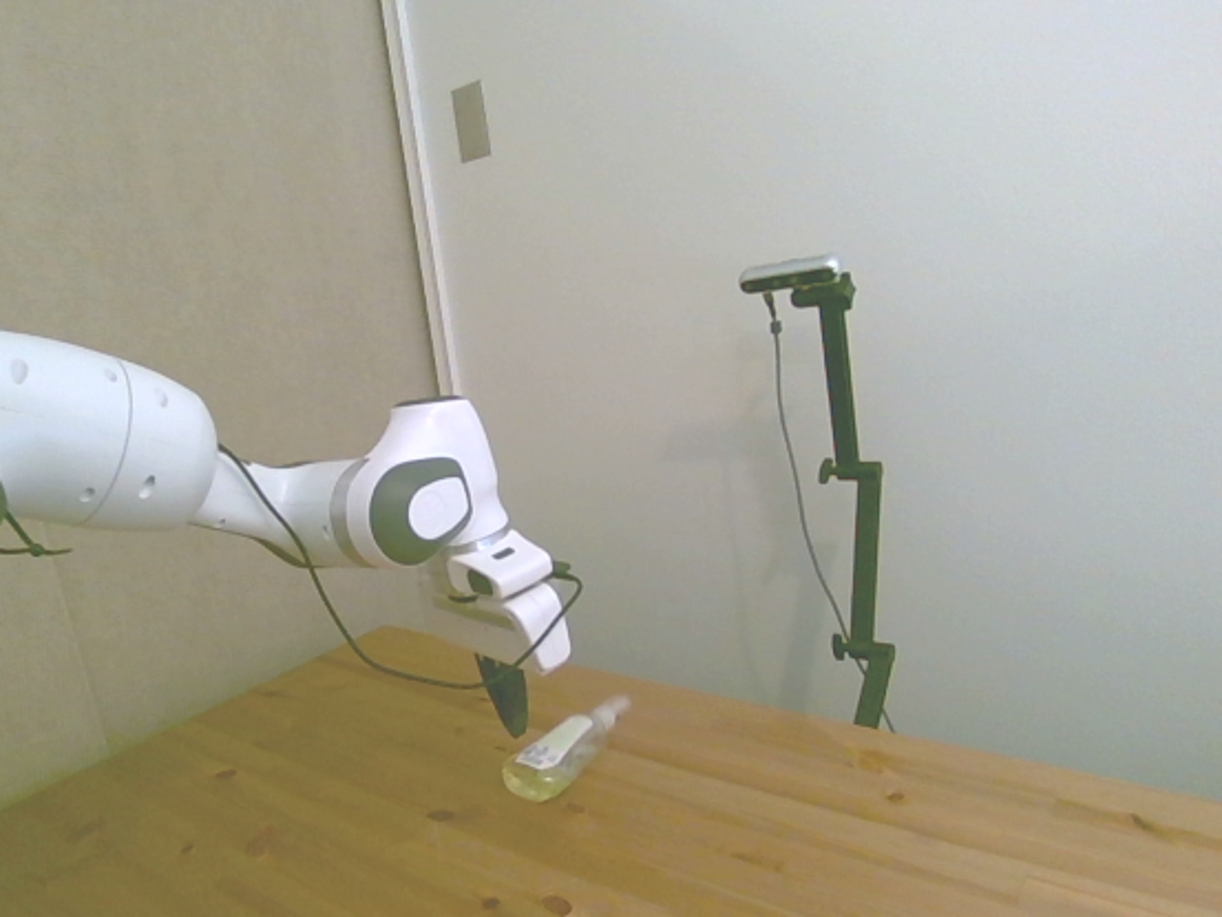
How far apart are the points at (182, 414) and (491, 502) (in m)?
0.315
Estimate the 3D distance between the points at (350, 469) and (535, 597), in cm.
19.5
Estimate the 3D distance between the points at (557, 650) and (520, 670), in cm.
9.2
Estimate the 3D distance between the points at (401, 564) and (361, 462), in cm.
9.2
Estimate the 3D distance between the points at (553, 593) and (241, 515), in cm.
27.4
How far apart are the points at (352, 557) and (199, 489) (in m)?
0.185
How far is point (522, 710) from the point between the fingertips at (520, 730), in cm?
2.8
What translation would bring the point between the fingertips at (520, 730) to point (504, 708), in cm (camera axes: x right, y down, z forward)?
-1.6, -2.6, -1.8
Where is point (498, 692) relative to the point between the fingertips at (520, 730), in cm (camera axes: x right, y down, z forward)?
-2.2, -4.2, -1.9
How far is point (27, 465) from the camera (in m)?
0.475
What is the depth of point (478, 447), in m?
0.773
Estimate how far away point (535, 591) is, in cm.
77.1
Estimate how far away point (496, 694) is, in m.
0.872
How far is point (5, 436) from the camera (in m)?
0.463
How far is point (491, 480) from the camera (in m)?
0.787
